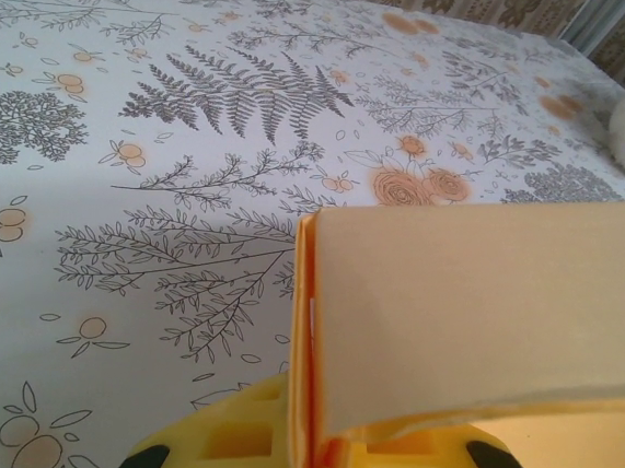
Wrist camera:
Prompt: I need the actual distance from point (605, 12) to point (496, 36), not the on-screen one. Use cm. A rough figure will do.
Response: Roughly 24 centimeters.

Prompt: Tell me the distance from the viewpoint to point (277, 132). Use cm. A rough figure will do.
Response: Roughly 26 centimeters.

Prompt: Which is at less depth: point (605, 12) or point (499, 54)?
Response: Point (499, 54).

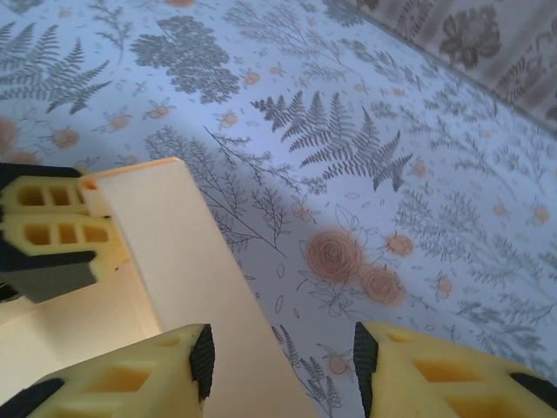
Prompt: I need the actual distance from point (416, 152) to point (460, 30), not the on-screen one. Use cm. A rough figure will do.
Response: Roughly 18 centimeters.

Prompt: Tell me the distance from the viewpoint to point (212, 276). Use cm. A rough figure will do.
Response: Roughly 14 centimeters.

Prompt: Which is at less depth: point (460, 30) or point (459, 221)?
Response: Point (459, 221).

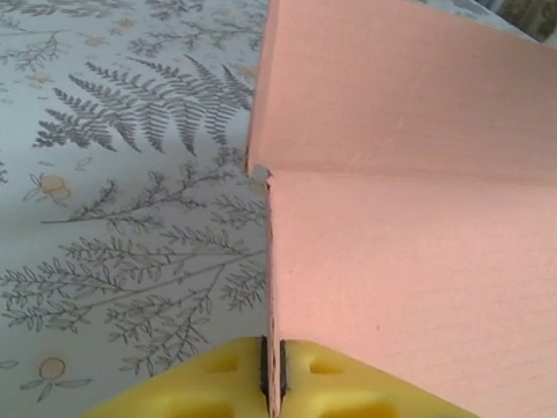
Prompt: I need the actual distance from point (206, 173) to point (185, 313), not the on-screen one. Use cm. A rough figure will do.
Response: Roughly 9 centimeters.

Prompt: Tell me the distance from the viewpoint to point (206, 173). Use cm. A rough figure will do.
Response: Roughly 29 centimeters.

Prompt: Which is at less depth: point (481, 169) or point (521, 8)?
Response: Point (481, 169).

